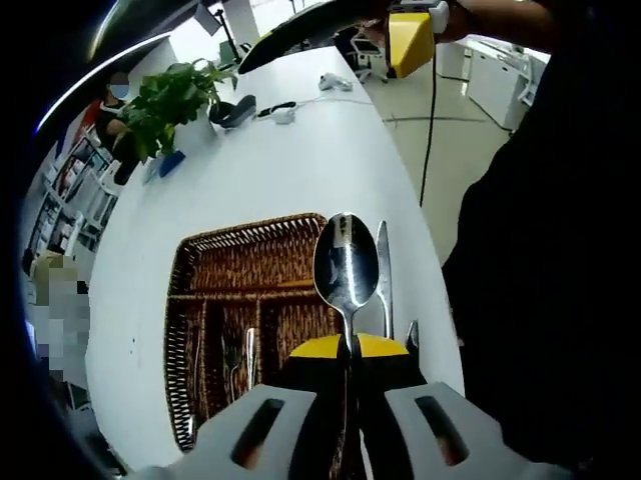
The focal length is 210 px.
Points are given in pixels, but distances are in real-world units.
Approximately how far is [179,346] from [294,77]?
984 mm

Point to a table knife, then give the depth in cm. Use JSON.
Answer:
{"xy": [385, 271], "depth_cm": 26.1}

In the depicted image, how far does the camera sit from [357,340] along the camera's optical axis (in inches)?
4.02

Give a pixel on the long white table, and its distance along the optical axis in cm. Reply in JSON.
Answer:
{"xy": [299, 150], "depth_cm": 39.8}

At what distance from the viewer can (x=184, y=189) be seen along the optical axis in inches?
16.48

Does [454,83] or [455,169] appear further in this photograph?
[454,83]

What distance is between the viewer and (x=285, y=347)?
9.03 inches

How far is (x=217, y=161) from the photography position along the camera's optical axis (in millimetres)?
442

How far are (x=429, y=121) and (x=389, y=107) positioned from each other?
43.4cm

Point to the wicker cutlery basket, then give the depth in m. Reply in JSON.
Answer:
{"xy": [250, 228], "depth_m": 0.264}

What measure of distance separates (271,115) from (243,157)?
5.83 inches

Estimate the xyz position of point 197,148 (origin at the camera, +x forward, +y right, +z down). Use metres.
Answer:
(0.497, -0.443, -0.303)

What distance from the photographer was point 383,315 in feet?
0.781

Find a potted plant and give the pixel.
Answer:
(165, 96)

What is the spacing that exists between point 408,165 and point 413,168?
0.042 meters

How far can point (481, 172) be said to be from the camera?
125.0 centimetres

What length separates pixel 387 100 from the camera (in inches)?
71.52

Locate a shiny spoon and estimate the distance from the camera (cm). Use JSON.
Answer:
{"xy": [346, 262], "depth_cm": 12.5}

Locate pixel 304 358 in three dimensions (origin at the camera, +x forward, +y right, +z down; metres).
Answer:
(0.085, -0.016, 0.051)

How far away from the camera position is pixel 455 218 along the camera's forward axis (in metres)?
1.120

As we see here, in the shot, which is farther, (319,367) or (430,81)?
(430,81)

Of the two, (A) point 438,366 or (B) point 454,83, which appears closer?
(A) point 438,366
